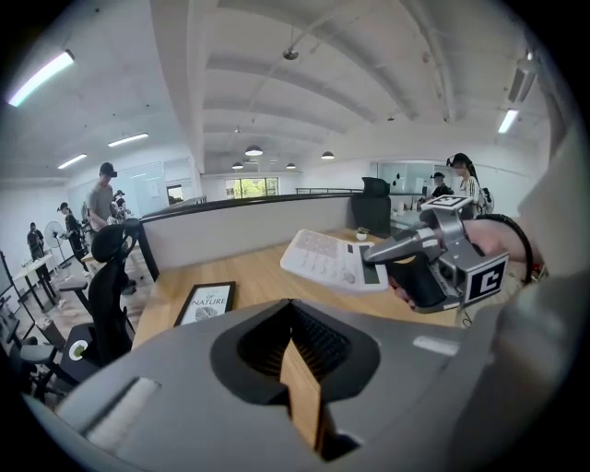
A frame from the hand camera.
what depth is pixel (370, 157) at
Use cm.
446.8 cm or so.

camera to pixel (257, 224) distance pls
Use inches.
I'd say 28.4 in.

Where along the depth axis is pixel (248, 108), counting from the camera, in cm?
About 315.2 cm.

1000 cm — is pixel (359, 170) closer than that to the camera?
Yes.

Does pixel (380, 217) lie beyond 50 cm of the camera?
Yes.

